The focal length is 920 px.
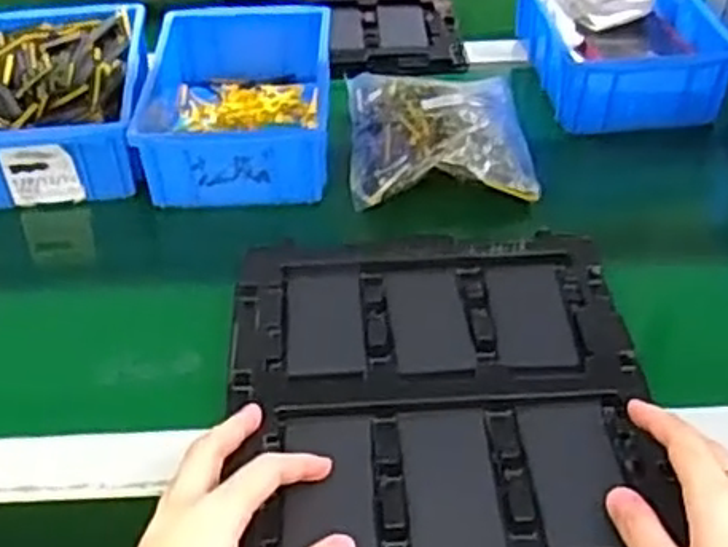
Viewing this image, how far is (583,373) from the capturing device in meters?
0.494

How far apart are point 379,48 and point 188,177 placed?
26.7 centimetres

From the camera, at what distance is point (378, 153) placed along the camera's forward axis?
68.3cm

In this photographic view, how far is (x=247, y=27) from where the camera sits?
777 mm

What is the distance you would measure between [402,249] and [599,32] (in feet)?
1.144

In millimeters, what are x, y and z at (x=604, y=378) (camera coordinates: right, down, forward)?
(128, 56, 490)

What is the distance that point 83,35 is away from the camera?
2.494 feet

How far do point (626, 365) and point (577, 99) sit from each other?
0.282 m

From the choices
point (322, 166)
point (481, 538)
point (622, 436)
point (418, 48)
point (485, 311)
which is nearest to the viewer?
point (481, 538)

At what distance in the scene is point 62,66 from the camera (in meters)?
0.715

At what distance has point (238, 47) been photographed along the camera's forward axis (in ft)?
2.573

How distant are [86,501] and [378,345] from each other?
17.6 cm

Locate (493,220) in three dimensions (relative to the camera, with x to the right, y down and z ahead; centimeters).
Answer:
(9.3, -3.8, 66.7)

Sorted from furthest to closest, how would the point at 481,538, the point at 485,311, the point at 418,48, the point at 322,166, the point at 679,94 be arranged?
the point at 418,48
the point at 679,94
the point at 322,166
the point at 485,311
the point at 481,538

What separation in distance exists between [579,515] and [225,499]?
0.536 feet

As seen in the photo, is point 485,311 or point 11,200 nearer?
point 485,311

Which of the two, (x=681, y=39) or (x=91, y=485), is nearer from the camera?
(x=91, y=485)

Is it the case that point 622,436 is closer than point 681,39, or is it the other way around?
point 622,436

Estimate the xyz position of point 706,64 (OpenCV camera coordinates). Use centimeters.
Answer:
(25.9, -15.7, 70.7)

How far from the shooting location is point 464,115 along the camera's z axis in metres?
0.670

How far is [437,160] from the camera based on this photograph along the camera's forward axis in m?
0.650

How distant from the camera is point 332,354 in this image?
0.512 meters

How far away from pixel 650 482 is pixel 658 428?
0.029m
